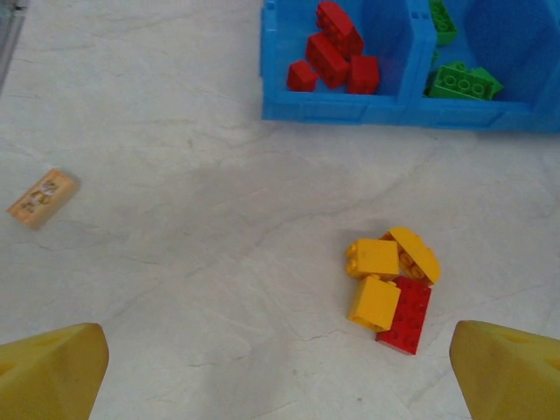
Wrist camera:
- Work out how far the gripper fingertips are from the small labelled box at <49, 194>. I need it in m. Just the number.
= 0.337
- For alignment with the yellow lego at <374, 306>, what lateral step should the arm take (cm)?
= right 8.6
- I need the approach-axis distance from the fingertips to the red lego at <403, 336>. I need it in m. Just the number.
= 0.155
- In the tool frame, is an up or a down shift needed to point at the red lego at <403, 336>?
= down
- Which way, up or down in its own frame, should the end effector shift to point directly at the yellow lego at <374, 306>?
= down
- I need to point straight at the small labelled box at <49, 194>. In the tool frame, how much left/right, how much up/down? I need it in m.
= left 0.224; down 0.061
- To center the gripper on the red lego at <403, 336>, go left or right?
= right
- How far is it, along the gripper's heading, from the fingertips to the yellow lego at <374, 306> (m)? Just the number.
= 0.164
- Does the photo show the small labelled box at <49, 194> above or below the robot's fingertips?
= above
